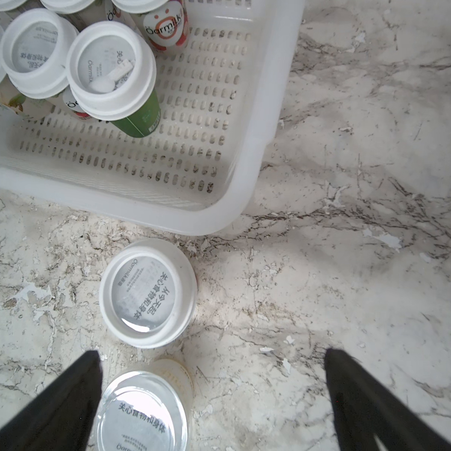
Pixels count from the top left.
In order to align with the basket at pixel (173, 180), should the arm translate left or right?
left

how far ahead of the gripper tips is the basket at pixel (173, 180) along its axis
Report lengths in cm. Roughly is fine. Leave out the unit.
20

